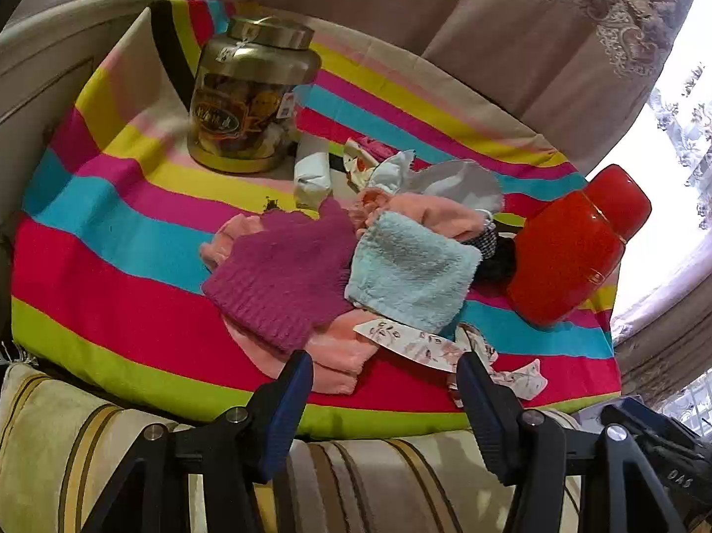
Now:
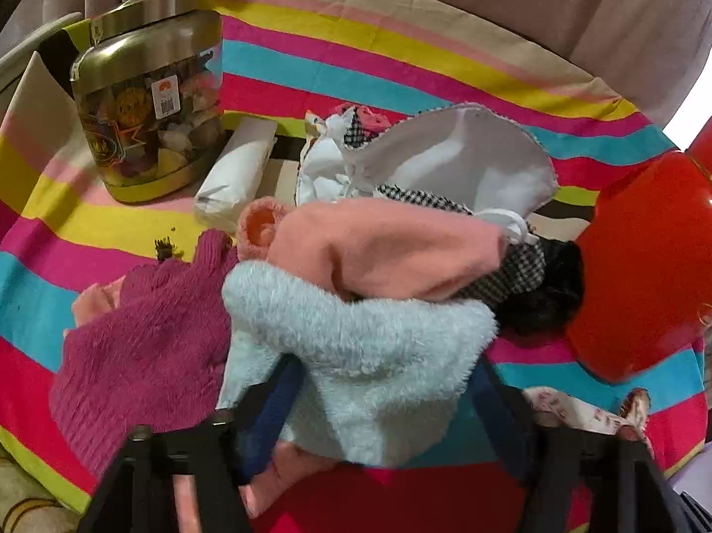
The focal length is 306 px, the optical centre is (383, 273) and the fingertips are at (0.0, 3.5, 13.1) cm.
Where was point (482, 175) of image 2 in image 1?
[466, 195]
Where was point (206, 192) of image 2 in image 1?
[305, 177]
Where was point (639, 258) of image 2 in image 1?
[548, 246]
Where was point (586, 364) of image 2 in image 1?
[518, 312]
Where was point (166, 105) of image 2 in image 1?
[284, 111]
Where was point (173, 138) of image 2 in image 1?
[272, 134]
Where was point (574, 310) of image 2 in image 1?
[511, 275]
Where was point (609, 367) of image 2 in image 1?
[533, 314]
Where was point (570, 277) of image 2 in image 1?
[508, 258]
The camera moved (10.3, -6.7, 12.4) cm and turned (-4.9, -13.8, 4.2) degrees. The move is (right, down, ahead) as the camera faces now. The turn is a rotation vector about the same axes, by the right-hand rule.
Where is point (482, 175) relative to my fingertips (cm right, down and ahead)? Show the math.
In image 1: (466, 195)
Lens distortion: small
Corrected for the turn = (466, 195) rotated by (4.9, 13.8, -4.2) degrees = (548, 147)
Parallax in x = 548 − 482 = 66 px
Pixels from centre = 548 − 383 = 165 px
Depth = (focal length × move right − pixels from centre × move ahead) ÷ parallax = (306 × 10.3 − 165 × 12.4) ÷ 66 = (3151.8 − 2046) ÷ 66 = 1105.8 ÷ 66 = 16.8 cm
Right of the camera ≈ 5.8 cm
Down from the camera ≈ -5.8 cm
Offset = (right, down, depth) − fingertips = (5.8, -5.8, 16.8) − (0.0, 3.5, 13.1) = (5.8, -9.3, 3.7) cm
Between the fingers? no
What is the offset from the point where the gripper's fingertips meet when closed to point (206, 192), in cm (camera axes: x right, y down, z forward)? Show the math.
In image 1: (305, 177)
Lens distortion: too large to triangulate
Depth by eye ≈ 17.7 cm
Right of the camera ≈ -12.0 cm
Down from the camera ≈ -5.5 cm
Offset = (right, down, depth) − fingertips = (-12.0, -5.5, 17.7) − (0.0, 3.5, 13.1) = (-12.0, -9.0, 4.6) cm
Between the fingers? no
